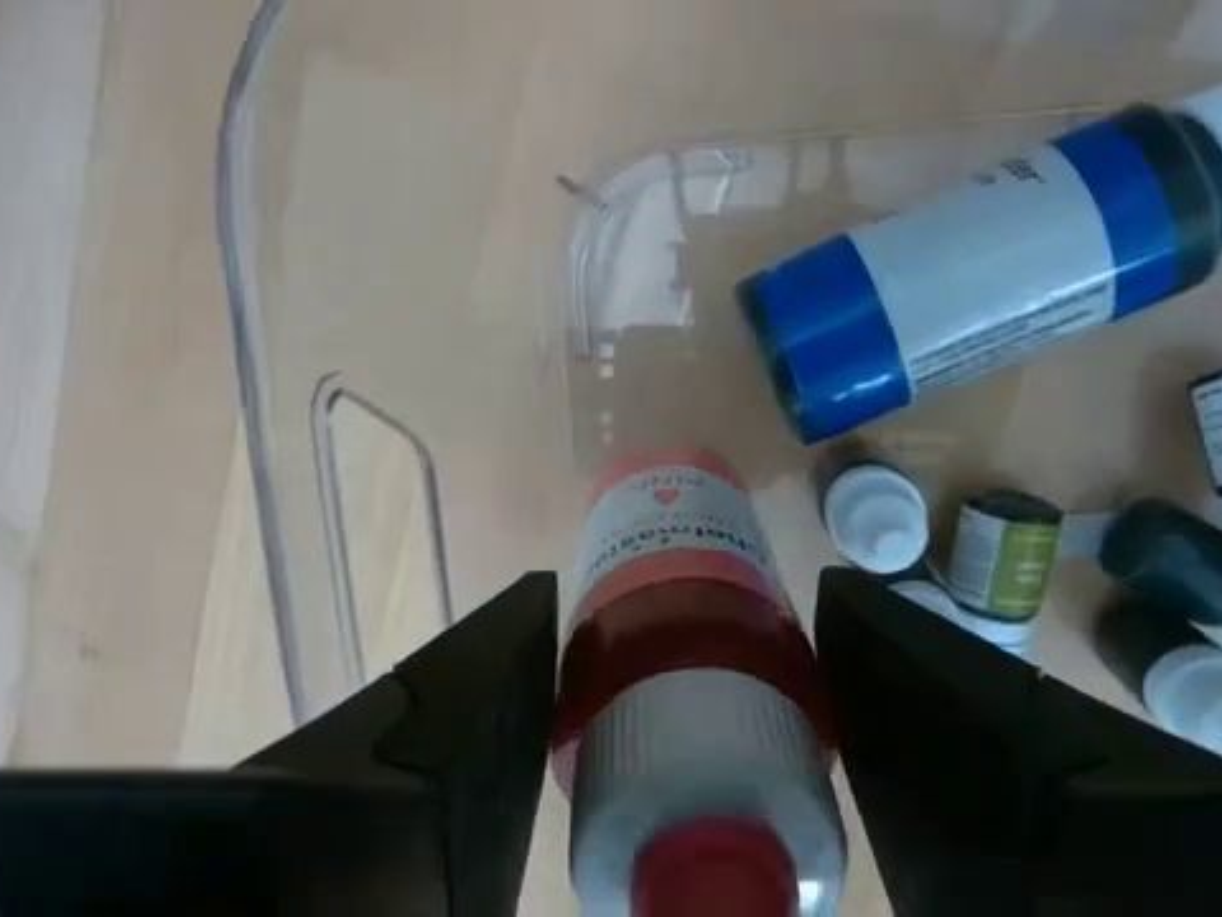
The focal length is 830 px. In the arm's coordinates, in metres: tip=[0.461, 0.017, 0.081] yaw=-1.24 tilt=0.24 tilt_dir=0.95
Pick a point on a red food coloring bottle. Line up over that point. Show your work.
Red food coloring bottle: at (675, 668)
Going straight down, the gripper lands at: (696, 613)
Error right in the image ≈ -0.001 m
Error up in the image ≈ 0.000 m
Image right, in the arm's axes = (cos(yaw), sin(yaw)) = (cos(-1.24), sin(-1.24)) = (0.325, -0.946)
Image up, in the arm's axes = (-sin(yaw), cos(yaw)) = (0.946, 0.325)
Move = error right × image right + error up × image up = -0.001 × (0.325, -0.946) + 0.000 × (0.946, 0.325) = (0.000, 0.001) m
Goal = tip + move = (0.461, 0.017) + (0.000, 0.001) = (0.461, 0.018) m
Distance to move = √(0.000² + 0.001²) = 0.001 m
Already lined up (within 0.02 m)? 0.001 < 0.02, so yes
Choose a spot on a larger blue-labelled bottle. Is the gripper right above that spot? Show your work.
Larger blue-labelled bottle: at (1022, 243)
Going straight down, the gripper lands at: (696, 613)
Error right in the image ≈ 0.052 m
Error up in the image ≈ 0.052 m
Image right, in the arm's axes = (cos(yaw), sin(yaw)) = (cos(-1.24), sin(-1.24)) = (0.325, -0.946)
Image up, in the arm's axes = (-sin(yaw), cos(yaw)) = (0.946, 0.325)
Move = error right × image right + error up × image up = 0.052 × (0.325, -0.946) + 0.052 × (0.946, 0.325) = (0.066, -0.032) m
Goal = tip + move = (0.461, 0.017) + (0.066, -0.032) = (0.527, -0.015) m
Distance to move = √(0.066² + (-0.032)²) = 0.073 m
Lined up (within 0.02 m)? 0.073 ≥ 0.02, so no
